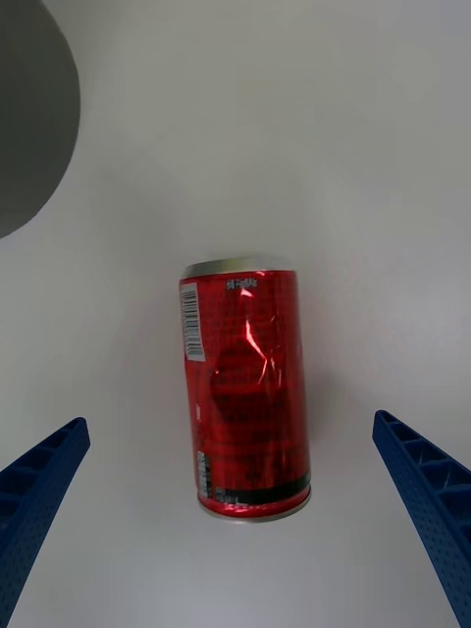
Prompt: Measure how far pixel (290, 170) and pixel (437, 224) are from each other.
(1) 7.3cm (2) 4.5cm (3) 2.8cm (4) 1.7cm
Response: 1

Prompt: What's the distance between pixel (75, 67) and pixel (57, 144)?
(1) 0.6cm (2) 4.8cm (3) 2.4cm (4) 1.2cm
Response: 2

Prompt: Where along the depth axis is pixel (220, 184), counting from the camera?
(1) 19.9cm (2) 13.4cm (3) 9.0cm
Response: 1

